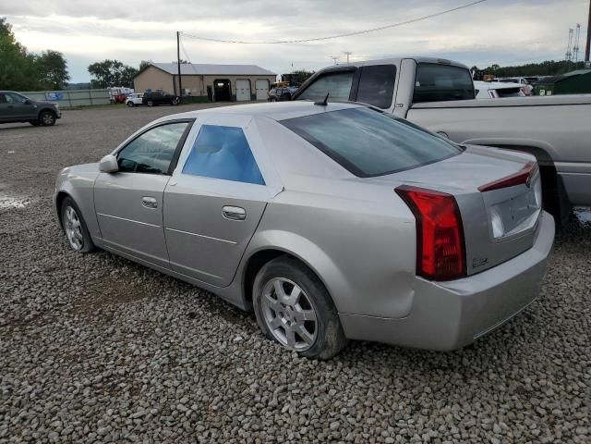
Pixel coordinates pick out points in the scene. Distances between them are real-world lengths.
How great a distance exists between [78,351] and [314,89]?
466 cm

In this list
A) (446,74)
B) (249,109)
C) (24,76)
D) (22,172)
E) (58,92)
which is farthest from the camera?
(24,76)

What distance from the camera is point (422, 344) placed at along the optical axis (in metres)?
2.53

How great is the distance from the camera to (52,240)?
575 cm

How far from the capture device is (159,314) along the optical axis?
3777 millimetres

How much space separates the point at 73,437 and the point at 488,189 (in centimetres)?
245

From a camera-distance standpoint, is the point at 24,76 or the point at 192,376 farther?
the point at 24,76

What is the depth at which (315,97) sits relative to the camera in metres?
6.71

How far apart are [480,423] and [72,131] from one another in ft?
71.2

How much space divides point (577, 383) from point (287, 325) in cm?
165

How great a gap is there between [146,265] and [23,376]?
1.35 metres

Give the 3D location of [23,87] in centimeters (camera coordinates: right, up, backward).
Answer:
(-3375, 1667, -6197)

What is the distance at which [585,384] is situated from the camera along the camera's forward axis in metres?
2.70

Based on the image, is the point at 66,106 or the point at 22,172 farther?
the point at 66,106

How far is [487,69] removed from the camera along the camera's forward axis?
5803 cm

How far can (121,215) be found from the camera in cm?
423

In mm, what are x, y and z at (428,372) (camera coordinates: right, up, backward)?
(768, -864, -2875)

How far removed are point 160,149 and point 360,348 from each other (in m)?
2.20

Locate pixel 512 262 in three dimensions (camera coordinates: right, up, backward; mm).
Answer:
(1147, -212, -2635)

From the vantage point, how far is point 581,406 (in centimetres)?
253

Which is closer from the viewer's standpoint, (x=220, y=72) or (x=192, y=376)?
(x=192, y=376)

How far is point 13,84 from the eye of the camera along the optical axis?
198 ft

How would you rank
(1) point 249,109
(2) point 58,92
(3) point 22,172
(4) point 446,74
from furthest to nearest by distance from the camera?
(2) point 58,92 → (3) point 22,172 → (4) point 446,74 → (1) point 249,109
